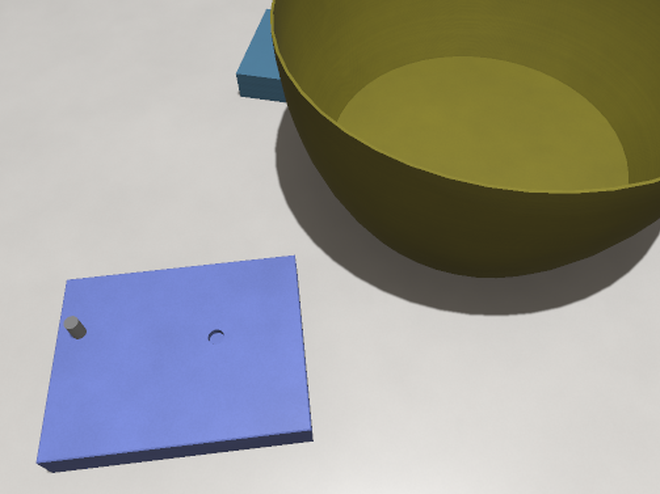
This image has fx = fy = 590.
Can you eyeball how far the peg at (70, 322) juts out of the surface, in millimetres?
10 millimetres.

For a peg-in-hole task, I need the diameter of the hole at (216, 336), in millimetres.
7 millimetres.

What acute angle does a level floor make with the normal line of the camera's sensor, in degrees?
56 degrees.

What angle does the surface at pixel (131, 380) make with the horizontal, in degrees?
0 degrees.

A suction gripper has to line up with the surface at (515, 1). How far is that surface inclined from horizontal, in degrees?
72 degrees.

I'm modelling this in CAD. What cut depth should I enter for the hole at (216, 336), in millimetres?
3 millimetres.

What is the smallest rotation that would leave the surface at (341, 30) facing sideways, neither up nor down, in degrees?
17 degrees.

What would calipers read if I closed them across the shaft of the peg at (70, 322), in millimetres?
6 millimetres.

